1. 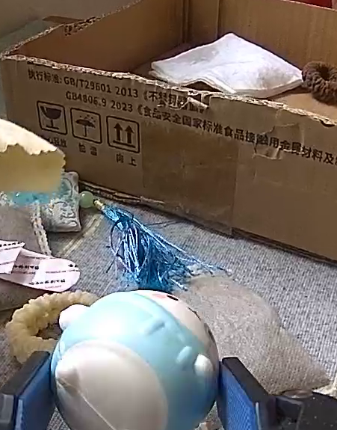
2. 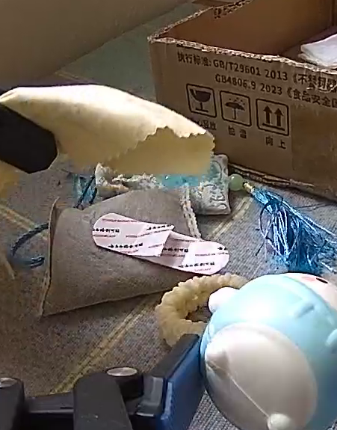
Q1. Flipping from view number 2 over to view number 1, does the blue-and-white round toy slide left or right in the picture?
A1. Left.

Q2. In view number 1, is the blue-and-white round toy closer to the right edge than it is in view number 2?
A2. No.

